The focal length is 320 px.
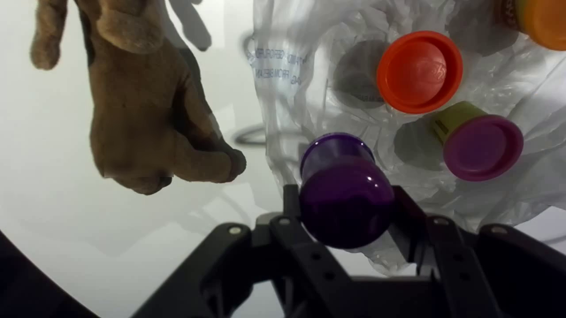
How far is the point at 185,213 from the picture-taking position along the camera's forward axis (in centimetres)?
35.2

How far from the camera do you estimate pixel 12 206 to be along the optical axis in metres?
0.368

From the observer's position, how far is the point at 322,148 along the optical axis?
17.8 centimetres

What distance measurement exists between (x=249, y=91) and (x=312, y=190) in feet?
0.507

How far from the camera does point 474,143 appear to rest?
0.230 metres

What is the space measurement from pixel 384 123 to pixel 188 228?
0.777ft

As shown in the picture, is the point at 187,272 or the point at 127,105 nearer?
the point at 187,272

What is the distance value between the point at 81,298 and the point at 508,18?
0.559m

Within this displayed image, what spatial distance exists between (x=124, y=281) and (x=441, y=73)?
0.426 metres

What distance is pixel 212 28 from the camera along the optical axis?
0.254 m

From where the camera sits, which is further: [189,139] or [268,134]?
[189,139]

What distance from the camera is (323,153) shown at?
0.558ft

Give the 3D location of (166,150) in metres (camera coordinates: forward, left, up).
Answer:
(0.232, 0.084, 0.007)

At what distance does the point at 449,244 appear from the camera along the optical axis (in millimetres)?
104

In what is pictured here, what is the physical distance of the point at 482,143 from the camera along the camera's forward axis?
9.05 inches

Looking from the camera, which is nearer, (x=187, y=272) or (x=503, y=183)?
(x=187, y=272)

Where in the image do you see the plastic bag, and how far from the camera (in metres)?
(380,133), 0.281 metres

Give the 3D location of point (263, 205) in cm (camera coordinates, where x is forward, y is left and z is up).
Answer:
(33.9, 2.2, -4.7)
